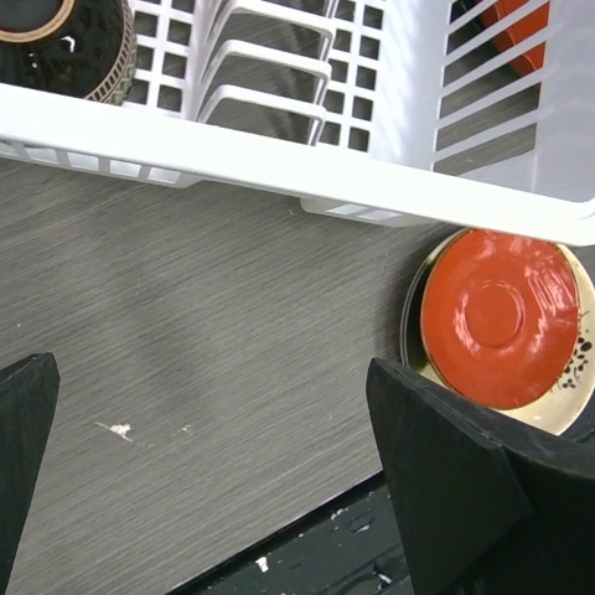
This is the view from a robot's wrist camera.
State the lateral offset of the red saucer at pixel (502, 304) with respect to the gripper tips. (in cm) Format: JSON Use signs: + is left.
=> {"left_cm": -18.7}
Determine the left-right offset of the dish rack at pixel (414, 151) from the fingertips. (in cm) Format: JSON Use signs: + is left.
=> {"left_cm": -12.6}
How far ahead of the fingertips, along the approach axis, is the red saucer at pixel (502, 304) (cm)? Format: JSON
=> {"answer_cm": 13.7}
